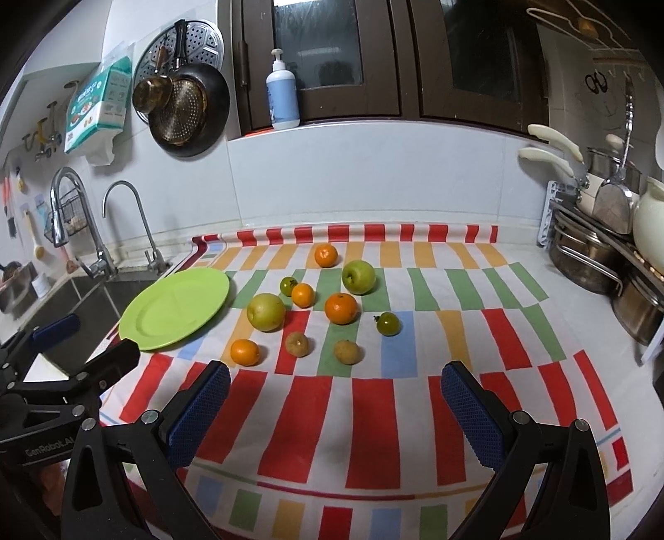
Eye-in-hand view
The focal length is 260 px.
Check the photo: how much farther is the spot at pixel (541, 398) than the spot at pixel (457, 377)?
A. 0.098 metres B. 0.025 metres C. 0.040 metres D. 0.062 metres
A
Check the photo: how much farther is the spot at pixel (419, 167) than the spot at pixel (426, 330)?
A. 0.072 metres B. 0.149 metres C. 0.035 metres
B
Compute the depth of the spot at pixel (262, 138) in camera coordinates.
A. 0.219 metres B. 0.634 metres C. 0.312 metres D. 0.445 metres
D
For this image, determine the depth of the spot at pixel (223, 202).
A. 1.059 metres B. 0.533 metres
B
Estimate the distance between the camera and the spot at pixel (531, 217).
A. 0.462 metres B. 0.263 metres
A
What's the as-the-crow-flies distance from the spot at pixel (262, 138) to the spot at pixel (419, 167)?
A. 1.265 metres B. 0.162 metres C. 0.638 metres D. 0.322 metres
D
